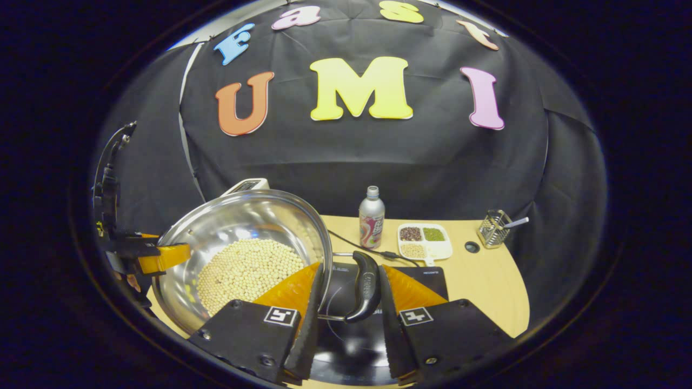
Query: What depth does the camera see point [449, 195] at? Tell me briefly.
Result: Maybe 62.6cm.
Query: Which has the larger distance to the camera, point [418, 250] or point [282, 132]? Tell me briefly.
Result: Farther: point [282, 132]
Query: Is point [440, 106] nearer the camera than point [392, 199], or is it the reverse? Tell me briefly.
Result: Point [440, 106] is closer.
